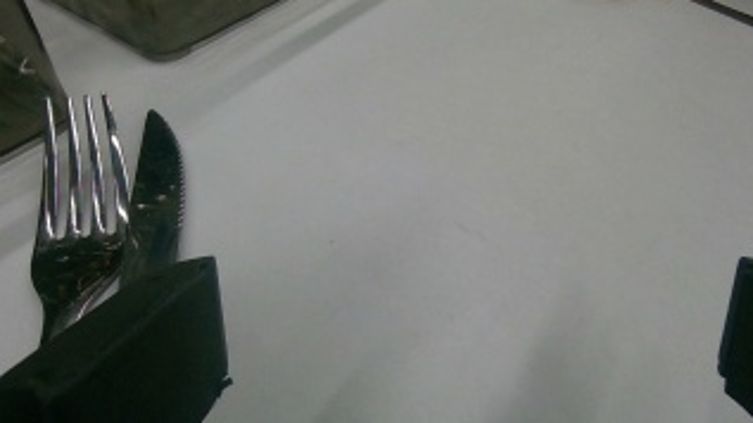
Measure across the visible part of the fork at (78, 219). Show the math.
True size ≈ 2.5 cm
Edges: (38, 216), (128, 224)
Size in the image = √((128 − 38)² + (224 − 216)²) = 90 px
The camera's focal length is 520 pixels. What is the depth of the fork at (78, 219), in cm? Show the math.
Depth = focal length × true size / size in the image = 520 × 2.5 / 90 = 14.4 cm
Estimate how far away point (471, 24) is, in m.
0.249
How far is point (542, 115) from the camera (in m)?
0.214
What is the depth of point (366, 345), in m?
0.140
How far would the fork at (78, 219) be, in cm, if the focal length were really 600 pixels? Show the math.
Depth = focal length × true size / size in the image = 600 × 2.5 / 90 = 16.7 cm
